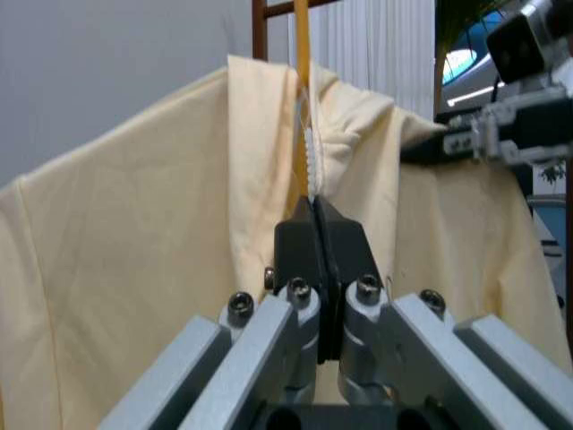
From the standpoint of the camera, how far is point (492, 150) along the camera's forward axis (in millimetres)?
216

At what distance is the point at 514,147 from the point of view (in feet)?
0.708

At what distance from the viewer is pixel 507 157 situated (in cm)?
21.8

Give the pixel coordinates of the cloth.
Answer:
[134, 233]

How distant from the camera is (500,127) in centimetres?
21.8
